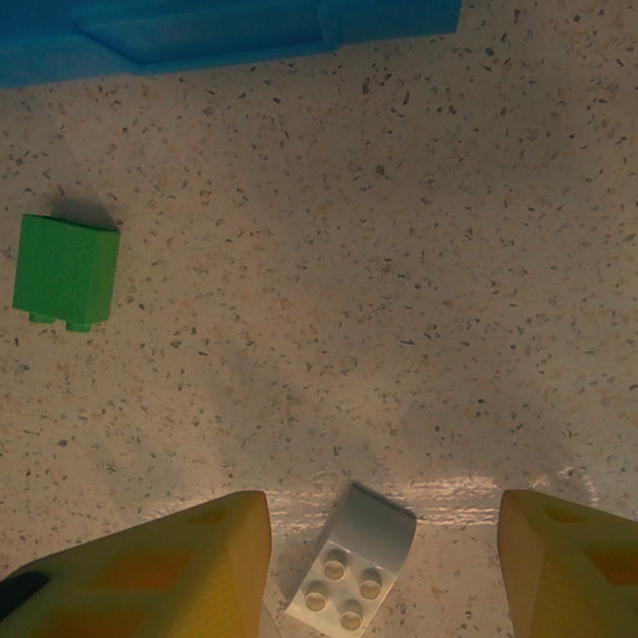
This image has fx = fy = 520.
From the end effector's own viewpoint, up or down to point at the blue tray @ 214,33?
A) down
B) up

B

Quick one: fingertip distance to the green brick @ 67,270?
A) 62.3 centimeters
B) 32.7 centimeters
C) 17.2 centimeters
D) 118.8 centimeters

C

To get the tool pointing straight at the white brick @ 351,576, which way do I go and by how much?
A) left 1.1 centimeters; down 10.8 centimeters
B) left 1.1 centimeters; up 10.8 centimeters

A

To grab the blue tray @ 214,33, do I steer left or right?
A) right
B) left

B

